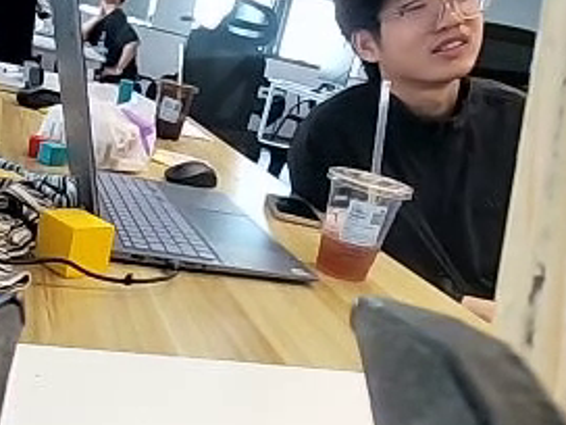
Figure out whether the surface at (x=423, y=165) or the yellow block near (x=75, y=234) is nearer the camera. The yellow block near (x=75, y=234)
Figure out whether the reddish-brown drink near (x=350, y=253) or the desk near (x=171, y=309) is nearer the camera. The desk
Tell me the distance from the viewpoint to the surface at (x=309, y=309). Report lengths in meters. 0.565 meters
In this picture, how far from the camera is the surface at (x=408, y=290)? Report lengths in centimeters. 70.5 centimeters
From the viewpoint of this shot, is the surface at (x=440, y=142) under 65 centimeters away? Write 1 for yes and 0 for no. 0
